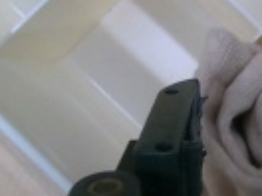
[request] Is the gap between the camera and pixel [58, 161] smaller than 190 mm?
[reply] yes
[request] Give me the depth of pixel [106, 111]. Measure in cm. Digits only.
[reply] 18.4
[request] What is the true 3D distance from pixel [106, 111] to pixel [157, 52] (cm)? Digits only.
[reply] 3.2
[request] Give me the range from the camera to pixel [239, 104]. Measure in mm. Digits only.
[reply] 128
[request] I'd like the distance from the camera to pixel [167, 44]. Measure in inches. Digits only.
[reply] 7.2
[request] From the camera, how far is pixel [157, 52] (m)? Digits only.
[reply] 0.184
